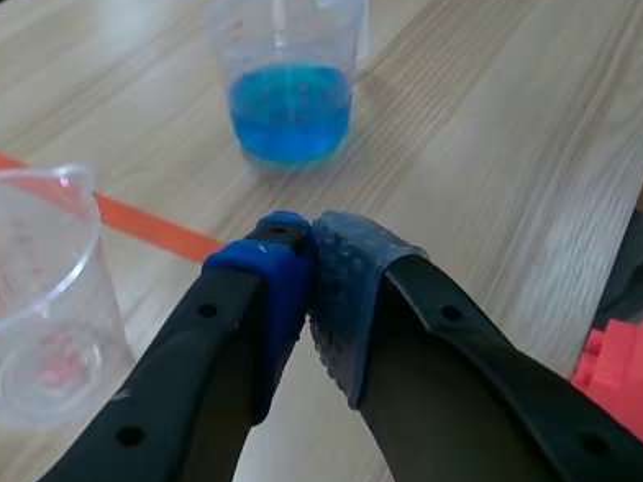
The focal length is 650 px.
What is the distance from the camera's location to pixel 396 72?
0.49m

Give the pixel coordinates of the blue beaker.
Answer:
(289, 66)

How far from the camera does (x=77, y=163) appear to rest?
420 mm

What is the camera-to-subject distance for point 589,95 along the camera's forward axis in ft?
1.50

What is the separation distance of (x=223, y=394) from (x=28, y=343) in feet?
0.55

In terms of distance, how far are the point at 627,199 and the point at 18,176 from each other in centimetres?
32.0

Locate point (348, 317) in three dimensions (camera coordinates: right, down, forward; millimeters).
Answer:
(4, 13, 111)

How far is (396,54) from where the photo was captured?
1.671 ft

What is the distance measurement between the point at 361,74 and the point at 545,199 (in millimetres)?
177

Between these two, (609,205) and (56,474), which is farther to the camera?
(609,205)

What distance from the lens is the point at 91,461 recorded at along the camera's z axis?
6.3cm

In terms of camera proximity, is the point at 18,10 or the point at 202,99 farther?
the point at 18,10

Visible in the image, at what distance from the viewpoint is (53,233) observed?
0.28 m

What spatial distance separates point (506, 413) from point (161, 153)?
383 mm

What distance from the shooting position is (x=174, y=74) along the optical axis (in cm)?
50.3

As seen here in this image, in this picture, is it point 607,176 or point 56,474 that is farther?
point 607,176

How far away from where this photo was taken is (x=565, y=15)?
0.55m

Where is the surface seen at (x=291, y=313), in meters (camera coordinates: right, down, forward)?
(-0.006, 0.013, 0.113)
